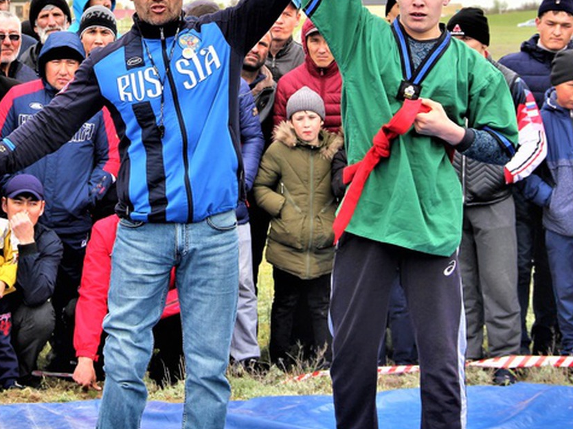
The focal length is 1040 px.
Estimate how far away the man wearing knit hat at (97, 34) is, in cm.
748.0
